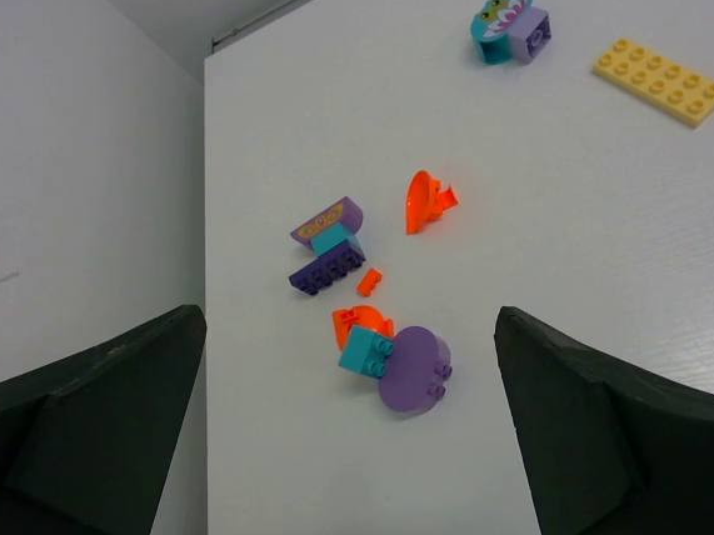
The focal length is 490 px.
Prompt: For this photo, is pixel [303, 305] or pixel [617, 221] closer to the camera?
Response: pixel [617, 221]

Prompt: From the camera, how far is pixel [28, 255], in cm? Round it.
Response: Looks like 44 cm.

Prompt: What's the z-distance of pixel [498, 489] from the camera, in cm? Round it.
Response: Estimated at 34 cm.

Prompt: How much larger is the depth of pixel [473, 304] than that of pixel [629, 425], in cm? Round it.
Response: Roughly 31 cm.

Prompt: Quick one: depth of pixel [420, 200], in cm? Round it.
Response: Depth: 42 cm.

